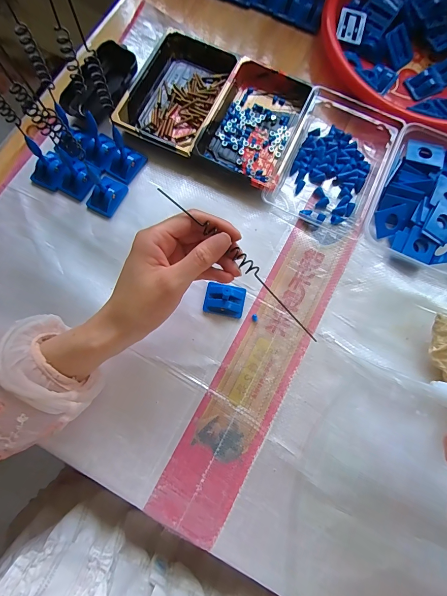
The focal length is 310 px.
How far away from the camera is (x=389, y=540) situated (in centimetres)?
30.5

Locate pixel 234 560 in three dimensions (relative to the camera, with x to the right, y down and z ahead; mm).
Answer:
(11, 249, 295)

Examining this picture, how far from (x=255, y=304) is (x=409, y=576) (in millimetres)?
301

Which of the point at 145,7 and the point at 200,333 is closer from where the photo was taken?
the point at 200,333

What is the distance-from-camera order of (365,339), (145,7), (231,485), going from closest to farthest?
(231,485)
(365,339)
(145,7)

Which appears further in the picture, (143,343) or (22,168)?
(22,168)

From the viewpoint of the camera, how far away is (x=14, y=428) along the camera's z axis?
0.246 meters

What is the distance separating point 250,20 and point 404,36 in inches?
8.42

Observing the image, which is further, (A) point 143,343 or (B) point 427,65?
(B) point 427,65

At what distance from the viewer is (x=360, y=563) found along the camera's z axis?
300 mm

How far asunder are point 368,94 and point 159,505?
0.532 m

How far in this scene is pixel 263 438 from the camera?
317 millimetres

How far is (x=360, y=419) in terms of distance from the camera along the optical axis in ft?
1.068

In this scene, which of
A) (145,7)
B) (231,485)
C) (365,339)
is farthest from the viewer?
(145,7)

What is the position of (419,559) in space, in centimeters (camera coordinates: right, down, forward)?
(19.0, 25.4, 30.1)

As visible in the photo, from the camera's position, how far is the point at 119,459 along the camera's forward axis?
1.020ft

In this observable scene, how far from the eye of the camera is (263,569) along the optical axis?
11.62 inches

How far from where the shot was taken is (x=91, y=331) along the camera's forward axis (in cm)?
25.4

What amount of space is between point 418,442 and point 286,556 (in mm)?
173

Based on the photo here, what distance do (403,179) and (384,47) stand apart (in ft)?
0.694

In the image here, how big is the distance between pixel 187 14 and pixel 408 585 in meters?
0.742

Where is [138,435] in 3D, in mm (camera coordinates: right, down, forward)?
(-86, 140, 316)

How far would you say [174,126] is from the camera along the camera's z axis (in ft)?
1.323
